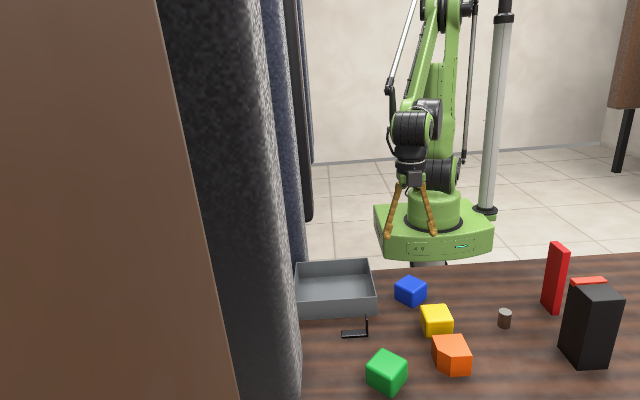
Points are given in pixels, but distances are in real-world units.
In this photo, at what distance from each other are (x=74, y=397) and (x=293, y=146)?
35.69 inches

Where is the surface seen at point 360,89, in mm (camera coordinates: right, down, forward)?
(493, -1344, 4607)

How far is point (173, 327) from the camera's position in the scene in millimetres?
161

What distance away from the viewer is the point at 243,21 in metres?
0.458

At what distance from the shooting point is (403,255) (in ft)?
4.248

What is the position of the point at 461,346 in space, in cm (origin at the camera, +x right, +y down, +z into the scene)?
(27.1, 28.1, 72.6)

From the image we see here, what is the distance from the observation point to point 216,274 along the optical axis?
57.6cm

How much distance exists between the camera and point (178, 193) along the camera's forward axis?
0.177 meters

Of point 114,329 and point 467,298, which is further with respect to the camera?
point 467,298

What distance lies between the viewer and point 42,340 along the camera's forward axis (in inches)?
3.52

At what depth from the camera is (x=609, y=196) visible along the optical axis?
3284 millimetres

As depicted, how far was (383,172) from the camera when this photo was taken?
4373 mm

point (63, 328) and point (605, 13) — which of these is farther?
point (605, 13)

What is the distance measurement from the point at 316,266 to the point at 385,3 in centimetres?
407.3

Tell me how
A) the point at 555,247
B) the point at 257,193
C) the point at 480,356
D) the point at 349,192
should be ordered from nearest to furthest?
the point at 257,193, the point at 480,356, the point at 555,247, the point at 349,192

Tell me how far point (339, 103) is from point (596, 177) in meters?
2.821

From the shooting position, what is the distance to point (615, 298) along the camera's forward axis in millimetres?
655

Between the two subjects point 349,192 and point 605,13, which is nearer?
point 349,192

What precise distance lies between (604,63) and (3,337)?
5857mm

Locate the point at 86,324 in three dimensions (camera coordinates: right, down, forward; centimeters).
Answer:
(-6.5, 3.5, 10.5)

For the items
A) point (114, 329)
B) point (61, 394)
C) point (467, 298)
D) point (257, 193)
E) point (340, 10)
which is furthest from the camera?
point (340, 10)

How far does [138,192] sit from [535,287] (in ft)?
3.421

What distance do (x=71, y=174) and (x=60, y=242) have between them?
0.062 ft
